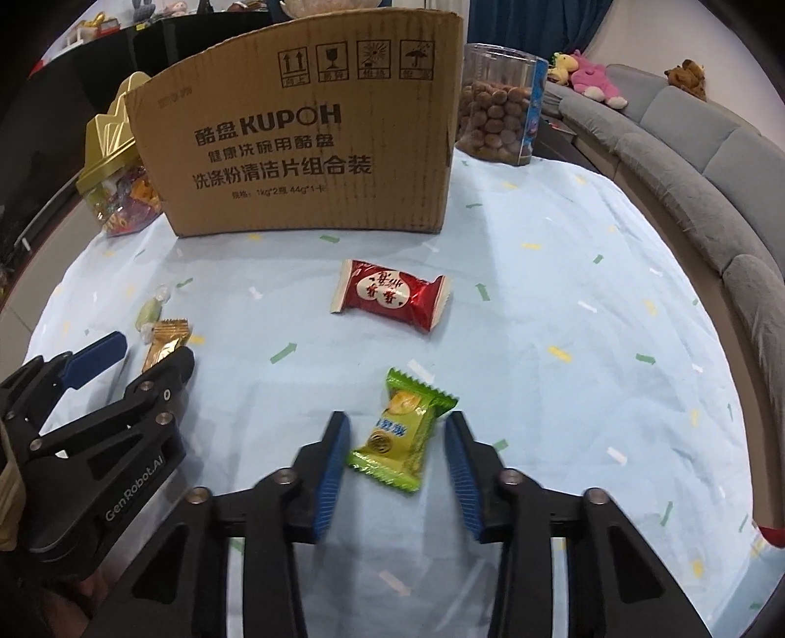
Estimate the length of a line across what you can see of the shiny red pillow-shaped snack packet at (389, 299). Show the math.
Actual span ≈ 2.4 cm
Edge pixels: (386, 316), (396, 270)
Apparent span = sqrt((396 - 386)^2 + (316 - 270)^2) = 47 px
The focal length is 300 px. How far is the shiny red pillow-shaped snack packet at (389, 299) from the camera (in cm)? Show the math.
Distance from the camera = focal length * actual span / apparent span = 300 * 2.4 / 47 = 15.3 cm
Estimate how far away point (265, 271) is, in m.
0.18
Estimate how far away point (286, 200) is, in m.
0.18
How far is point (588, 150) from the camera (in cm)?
102.7
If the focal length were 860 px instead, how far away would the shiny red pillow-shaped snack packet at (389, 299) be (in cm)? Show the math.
Distance from the camera = focal length * actual span / apparent span = 860 * 2.4 / 47 = 43.9 cm
